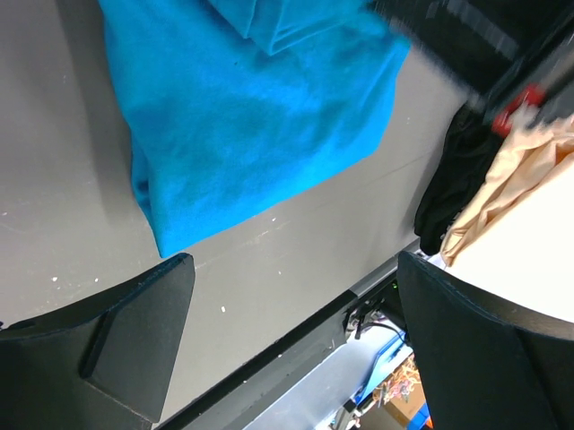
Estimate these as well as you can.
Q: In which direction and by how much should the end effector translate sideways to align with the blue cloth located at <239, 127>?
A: Left 27 mm.
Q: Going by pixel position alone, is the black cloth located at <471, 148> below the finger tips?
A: No.
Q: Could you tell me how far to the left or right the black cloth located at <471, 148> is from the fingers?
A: Right 207 mm.
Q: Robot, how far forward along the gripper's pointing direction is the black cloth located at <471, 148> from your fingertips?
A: Approx. 243 mm.
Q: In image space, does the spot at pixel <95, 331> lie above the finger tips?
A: No.
